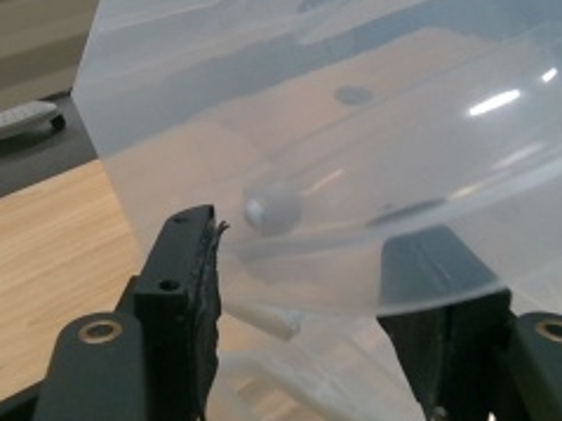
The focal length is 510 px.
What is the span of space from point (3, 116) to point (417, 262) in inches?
78.28

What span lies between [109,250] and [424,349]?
0.350m

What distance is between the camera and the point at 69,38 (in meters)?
1.356

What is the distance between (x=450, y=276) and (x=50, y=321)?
0.326m

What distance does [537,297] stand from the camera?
33.3 cm

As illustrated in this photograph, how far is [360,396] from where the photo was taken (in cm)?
27.9

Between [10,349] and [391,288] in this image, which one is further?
[10,349]

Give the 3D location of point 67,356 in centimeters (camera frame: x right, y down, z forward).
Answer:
(-2.7, 1.8, 6.2)

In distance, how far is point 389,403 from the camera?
274mm

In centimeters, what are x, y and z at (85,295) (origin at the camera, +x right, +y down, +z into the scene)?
(-14.1, 6.1, 35.8)

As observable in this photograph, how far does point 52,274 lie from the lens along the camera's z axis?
1.240 feet

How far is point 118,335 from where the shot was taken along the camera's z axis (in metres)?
0.068

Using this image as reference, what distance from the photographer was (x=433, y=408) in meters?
0.081

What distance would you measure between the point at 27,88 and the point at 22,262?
3.691 feet

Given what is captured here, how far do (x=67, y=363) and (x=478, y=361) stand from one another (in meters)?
0.059

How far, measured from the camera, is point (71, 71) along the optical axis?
1399 mm

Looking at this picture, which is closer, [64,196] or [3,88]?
[64,196]

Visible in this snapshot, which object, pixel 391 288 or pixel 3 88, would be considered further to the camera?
pixel 3 88

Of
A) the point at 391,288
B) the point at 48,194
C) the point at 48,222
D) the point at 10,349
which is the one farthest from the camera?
the point at 48,194

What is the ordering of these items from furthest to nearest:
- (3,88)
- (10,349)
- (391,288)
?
(3,88) > (10,349) > (391,288)

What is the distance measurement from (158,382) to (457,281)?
0.048 metres

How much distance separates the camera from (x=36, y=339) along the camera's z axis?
32.8 centimetres

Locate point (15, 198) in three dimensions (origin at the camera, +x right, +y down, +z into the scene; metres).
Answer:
(-0.250, -0.011, 0.464)
